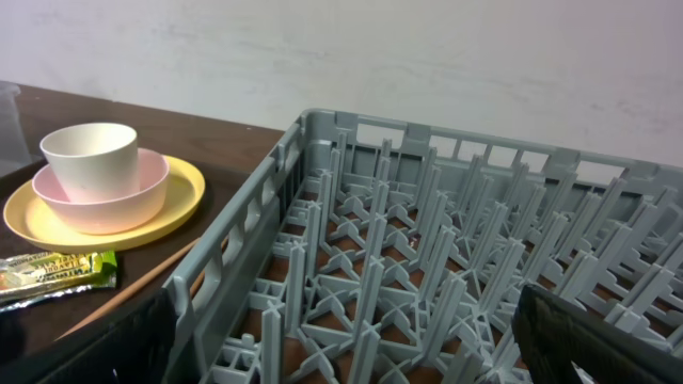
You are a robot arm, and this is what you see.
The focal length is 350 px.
When you look at this photo, can you tell me which of the two, the spot at pixel (223,192) or the spot at pixel (105,59), is positioned farther away from the camera that took it?
the spot at pixel (105,59)

What's the depth of the spot at pixel (583,351) in this frame?
approx. 6.8 cm

Please tell me whether the spot at pixel (584,35) or the spot at pixel (141,115) is farther from the camera.
the spot at pixel (141,115)

Please estimate how far the spot at pixel (158,336) lies from the spot at pixel (575,265).
approx. 29.8 cm

At what distance from the camera does the spot at pixel (158,336) appear?
approx. 8.8 cm

what depth is the spot at pixel (575,265) at
approx. 27.1 cm

